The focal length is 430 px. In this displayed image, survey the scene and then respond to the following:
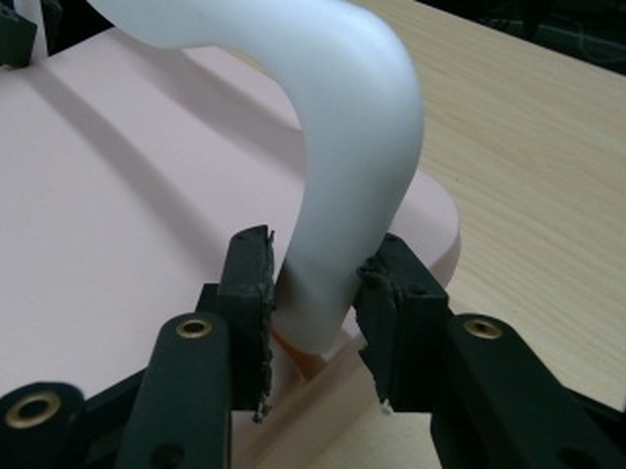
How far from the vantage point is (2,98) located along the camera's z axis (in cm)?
18.9

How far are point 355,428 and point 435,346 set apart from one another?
0.19 metres

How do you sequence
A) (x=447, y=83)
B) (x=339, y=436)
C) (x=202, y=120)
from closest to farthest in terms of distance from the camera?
(x=202, y=120) → (x=339, y=436) → (x=447, y=83)

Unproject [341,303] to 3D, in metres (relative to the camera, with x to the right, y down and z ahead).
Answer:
(0.006, 0.015, 0.094)

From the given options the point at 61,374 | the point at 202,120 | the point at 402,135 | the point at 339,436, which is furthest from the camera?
the point at 339,436

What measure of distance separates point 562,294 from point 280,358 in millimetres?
258

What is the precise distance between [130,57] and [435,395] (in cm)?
21.5

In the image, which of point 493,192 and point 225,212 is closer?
point 225,212

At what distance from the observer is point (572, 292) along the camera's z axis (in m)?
0.30

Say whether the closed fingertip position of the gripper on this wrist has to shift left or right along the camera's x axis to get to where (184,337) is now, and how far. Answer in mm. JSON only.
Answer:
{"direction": "left", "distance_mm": 19}

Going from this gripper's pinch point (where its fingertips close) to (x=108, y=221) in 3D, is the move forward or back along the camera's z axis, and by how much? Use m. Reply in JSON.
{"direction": "forward", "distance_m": 0.035}

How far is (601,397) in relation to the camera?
25.4 centimetres

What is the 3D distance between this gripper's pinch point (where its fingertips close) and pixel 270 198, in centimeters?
5.2

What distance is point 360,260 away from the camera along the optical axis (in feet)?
0.29

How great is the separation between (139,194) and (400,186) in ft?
0.38

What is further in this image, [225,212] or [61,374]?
[225,212]

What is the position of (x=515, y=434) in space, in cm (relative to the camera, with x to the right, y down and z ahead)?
(2.3, 2.3, 5.1)

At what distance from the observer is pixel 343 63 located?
0.227ft

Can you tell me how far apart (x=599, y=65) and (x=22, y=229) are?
1.88 m

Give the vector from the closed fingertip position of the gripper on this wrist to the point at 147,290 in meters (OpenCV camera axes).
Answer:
(-0.047, 0.010, 0.008)

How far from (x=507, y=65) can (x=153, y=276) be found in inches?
18.21

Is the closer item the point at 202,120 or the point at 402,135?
the point at 402,135

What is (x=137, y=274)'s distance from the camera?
12.6 centimetres

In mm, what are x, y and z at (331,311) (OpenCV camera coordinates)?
(4, 17, 95)

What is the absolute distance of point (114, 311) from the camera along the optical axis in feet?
0.37

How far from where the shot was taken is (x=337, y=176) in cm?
7.8

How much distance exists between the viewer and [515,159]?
0.38m
